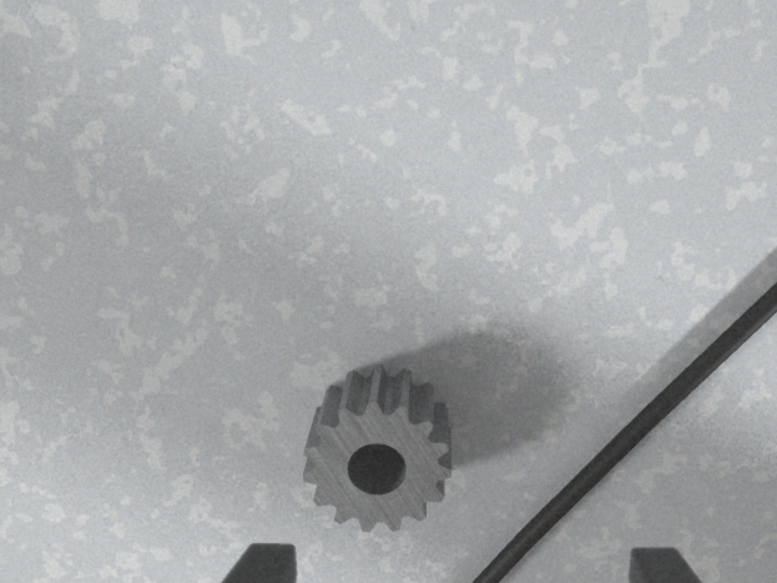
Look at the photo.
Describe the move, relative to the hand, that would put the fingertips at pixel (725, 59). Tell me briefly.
Should be 5.6 cm right, 6.3 cm up and 8.9 cm forward.
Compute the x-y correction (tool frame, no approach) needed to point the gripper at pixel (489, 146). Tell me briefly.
Correction is 0.6 cm right and 4.4 cm up.
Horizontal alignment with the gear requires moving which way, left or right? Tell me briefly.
For the gear, it's left.
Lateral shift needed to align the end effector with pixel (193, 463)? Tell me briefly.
Probably 6.8 cm left.
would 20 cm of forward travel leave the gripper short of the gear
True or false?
false
